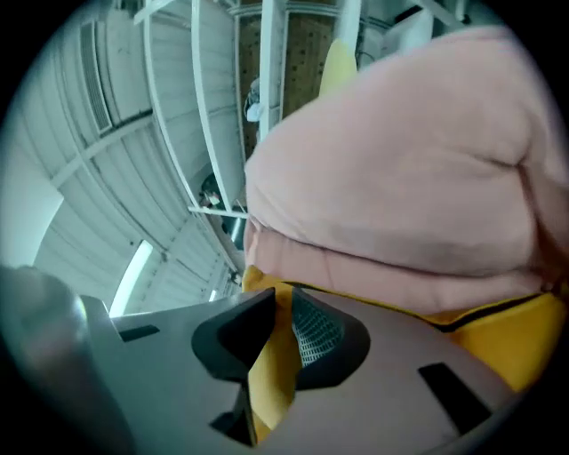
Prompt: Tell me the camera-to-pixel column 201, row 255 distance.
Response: I'd say 3.27 m.

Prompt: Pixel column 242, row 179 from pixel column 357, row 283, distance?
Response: I'd say 1.75 m.

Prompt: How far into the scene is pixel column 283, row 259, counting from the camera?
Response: Roughly 0.18 m from the viewpoint.

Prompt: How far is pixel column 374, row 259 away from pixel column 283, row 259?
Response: That's roughly 0.11 m.

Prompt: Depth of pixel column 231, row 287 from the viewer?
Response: Somewhere near 4.64 m.

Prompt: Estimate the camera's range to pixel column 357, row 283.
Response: It's roughly 0.14 m from the lens.

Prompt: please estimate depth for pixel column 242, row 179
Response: Approximately 1.63 m.

